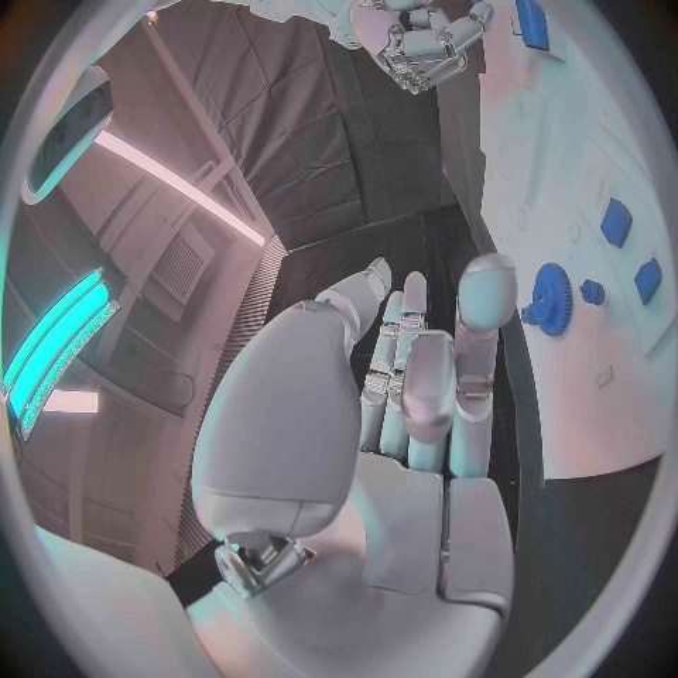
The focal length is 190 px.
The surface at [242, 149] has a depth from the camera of 33.9 in.
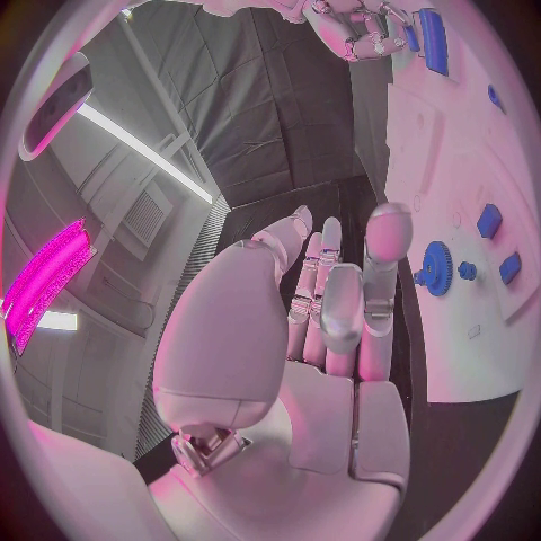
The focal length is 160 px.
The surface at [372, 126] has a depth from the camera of 12.3 in.
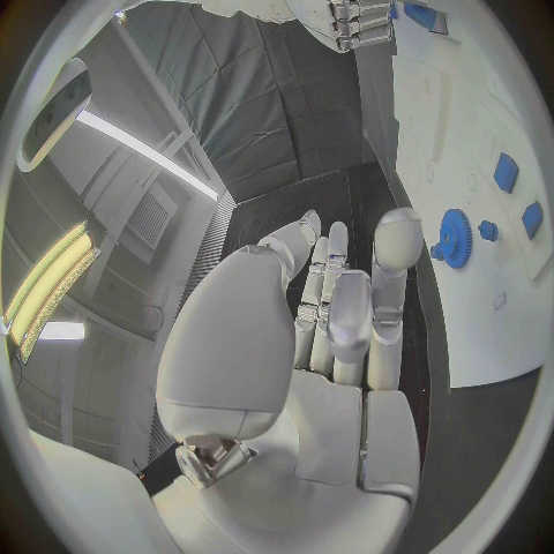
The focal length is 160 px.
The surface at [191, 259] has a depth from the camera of 61.3 in.
